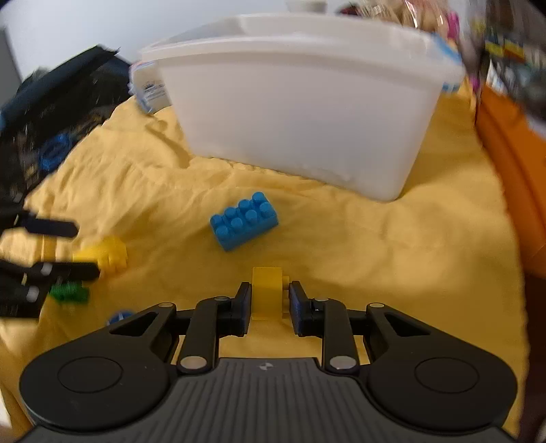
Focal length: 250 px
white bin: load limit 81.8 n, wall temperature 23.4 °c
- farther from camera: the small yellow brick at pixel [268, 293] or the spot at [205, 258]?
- The spot at [205, 258].
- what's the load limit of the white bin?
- the white bin's load limit is 81.8 n.
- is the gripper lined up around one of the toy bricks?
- yes, there's a brick between its two fingers.
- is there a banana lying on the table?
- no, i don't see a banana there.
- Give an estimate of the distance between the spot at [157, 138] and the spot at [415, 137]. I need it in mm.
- 286mm.
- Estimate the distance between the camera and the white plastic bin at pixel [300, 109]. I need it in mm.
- 177mm.
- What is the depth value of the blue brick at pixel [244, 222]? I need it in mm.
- 192mm.
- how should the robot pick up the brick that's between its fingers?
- close the fingers gently on its opposite sides and lift it straight up so it doesn't slip or twist.
